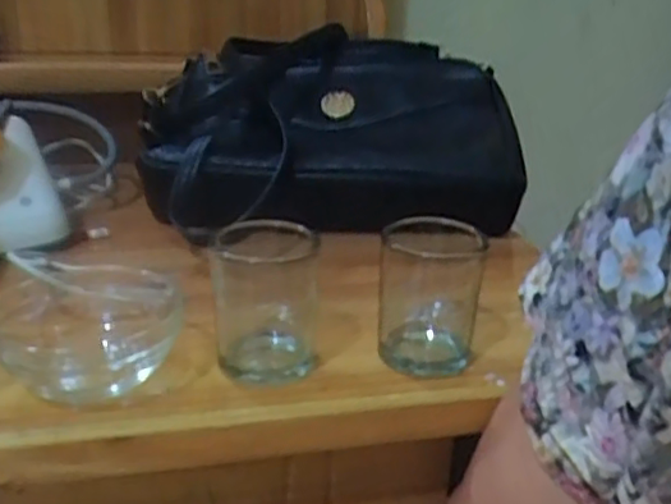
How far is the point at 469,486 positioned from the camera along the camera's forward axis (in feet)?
1.102

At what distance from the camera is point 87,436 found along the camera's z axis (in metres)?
0.312

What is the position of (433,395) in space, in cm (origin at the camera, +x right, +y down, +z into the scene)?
(4.8, 7.0, 34.9)

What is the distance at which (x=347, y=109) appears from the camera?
0.587 m

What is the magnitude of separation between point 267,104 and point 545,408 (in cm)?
36.4

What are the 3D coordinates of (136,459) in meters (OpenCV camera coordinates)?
(-0.089, 0.093, 0.321)

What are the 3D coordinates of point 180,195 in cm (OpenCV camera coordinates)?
(-11.1, -4.1, 51.4)

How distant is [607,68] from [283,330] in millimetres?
571

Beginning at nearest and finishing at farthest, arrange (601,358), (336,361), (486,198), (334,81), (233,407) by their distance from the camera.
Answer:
(601,358), (233,407), (336,361), (486,198), (334,81)

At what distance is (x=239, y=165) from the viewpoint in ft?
1.615

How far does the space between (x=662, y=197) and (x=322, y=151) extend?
0.312 metres

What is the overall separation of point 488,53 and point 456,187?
6.70 inches

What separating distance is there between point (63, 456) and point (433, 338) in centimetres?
19.0

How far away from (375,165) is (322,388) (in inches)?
8.05

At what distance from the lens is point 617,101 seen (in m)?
0.815

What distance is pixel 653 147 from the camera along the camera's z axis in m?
0.248

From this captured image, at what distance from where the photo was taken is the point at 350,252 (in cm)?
50.0

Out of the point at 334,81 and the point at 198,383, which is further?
the point at 334,81

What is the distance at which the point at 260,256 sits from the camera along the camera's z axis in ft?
1.304

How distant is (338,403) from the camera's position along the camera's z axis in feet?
1.110

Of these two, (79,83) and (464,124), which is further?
(79,83)

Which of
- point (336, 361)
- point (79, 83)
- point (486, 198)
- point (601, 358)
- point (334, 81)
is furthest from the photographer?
point (79, 83)
